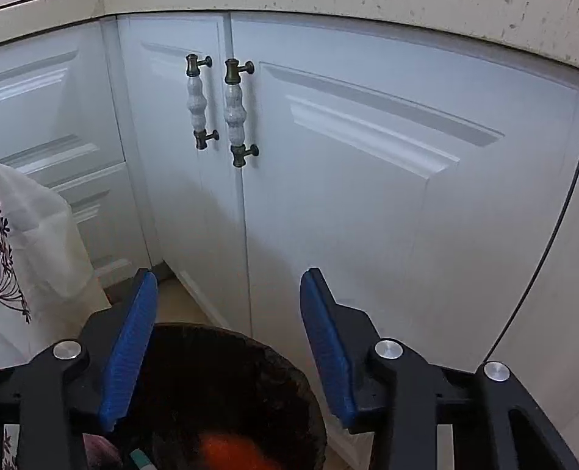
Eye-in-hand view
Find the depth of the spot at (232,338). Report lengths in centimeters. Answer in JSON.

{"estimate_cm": 37.2}

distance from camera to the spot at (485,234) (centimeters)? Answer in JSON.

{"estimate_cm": 23.3}

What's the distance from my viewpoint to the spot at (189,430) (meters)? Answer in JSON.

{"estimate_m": 0.398}

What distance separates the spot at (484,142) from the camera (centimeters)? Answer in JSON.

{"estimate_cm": 20.7}

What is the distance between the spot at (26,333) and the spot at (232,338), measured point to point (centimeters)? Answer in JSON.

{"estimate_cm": 21.1}

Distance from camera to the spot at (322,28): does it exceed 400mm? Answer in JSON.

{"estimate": false}

